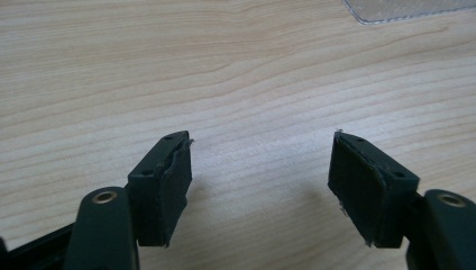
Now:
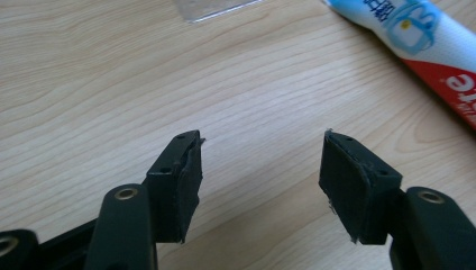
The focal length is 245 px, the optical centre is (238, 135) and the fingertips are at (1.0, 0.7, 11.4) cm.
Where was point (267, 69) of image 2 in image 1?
[457, 82]
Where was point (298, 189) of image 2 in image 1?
out of view
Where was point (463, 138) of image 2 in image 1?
out of view
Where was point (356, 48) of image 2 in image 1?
out of view
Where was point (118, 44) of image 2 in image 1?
[292, 32]
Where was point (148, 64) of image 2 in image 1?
[325, 56]
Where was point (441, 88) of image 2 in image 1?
out of view
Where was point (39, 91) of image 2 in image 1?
[219, 63]
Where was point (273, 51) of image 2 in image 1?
[460, 65]
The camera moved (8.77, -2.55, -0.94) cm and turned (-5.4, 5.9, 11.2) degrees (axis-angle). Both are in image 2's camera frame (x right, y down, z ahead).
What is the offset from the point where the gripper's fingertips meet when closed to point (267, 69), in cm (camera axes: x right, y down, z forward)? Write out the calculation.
Match in image 1: (457, 82)
Lens distortion: small
Corrected for the turn = (457, 82) rotated by (5.4, -5.9, -11.2) degrees = (406, 25)
Parallax in x = 406 − 267 = 139 px
Pixels from centre = 406 − 238 = 168 px
Depth = (focal length × move right − pixels from centre × move ahead) ÷ parallax = (245 × 8.77 − 168 × (-0.94)) ÷ 139 = (2148.65 − (-157.92)) ÷ 139 = 2306.57 ÷ 139 = 16.6 cm
Right of the camera = (x − centre x) × depth ÷ focal length = (267 − 238) × 16.6 ÷ 245 = 2.0 cm
Down from the camera = (y − centre y) × depth ÷ focal length = (69 − 135) × 16.6 ÷ 245 = -4.5 cm
From the fingertips = (right, down, depth) − fingertips = (2.0, -4.5, 16.6) − (1.0, 0.7, 11.4) = (1.0, -5.2, 5.2) cm
Between the fingers? no
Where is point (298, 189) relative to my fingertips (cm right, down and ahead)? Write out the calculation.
Match in image 1: out of view, so can't triangulate
Depth by eye ≈ 13.3 cm
Right of the camera = (x − centre x) × depth ÷ focal length = (298 − 238) × 13.3 ÷ 245 = 3.3 cm
Down from the camera = (y − centre y) × depth ÷ focal length = (189 − 135) × 13.3 ÷ 245 = 2.9 cm
From the fingertips = (right, down, depth) − fingertips = (3.3, 2.9, 13.3) − (1.0, 0.7, 11.4) = (2.3, 2.2, 1.9) cm
Between the fingers? no
